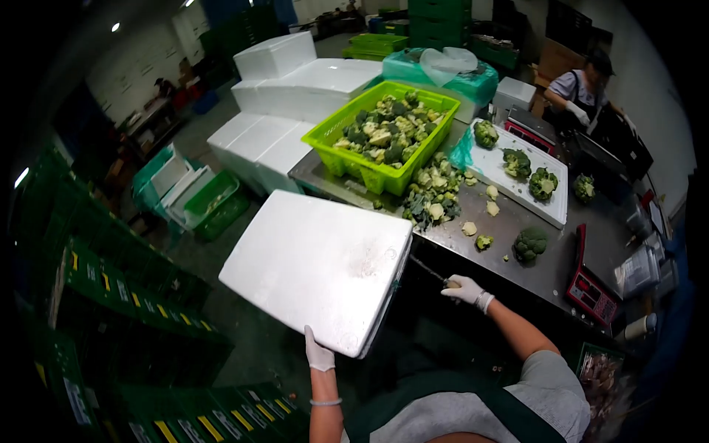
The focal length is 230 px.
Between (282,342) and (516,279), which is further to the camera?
(282,342)

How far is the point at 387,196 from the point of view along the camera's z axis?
0.794m

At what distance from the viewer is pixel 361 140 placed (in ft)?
2.669

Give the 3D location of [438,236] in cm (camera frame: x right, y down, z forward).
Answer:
(26.5, 3.0, 69.1)

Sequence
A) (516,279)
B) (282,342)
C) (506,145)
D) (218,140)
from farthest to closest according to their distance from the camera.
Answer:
1. (218,140)
2. (282,342)
3. (506,145)
4. (516,279)

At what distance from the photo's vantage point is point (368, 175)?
0.732 m

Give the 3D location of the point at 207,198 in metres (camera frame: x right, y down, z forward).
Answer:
(-1.520, -0.299, 1.975)

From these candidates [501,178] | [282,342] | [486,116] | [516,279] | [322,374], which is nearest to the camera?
[322,374]

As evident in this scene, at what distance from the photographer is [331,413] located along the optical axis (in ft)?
1.140

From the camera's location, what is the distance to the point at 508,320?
374 mm

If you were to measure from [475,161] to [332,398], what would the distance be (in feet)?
3.090

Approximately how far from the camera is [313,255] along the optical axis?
2.157 ft

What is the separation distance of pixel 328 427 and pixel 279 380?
1.150 m

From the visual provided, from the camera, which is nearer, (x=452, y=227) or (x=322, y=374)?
(x=322, y=374)

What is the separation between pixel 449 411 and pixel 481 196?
2.476 ft

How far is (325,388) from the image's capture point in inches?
15.75

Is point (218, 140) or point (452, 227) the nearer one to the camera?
point (452, 227)

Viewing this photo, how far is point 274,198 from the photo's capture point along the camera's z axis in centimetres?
82.5

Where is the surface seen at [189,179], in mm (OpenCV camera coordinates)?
(-1584, -449, 1719)

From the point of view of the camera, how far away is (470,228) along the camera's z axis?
68.3 centimetres

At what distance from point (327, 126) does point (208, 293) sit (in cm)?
163.5

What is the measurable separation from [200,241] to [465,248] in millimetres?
2110

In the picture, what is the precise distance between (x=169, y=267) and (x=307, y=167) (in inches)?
50.35
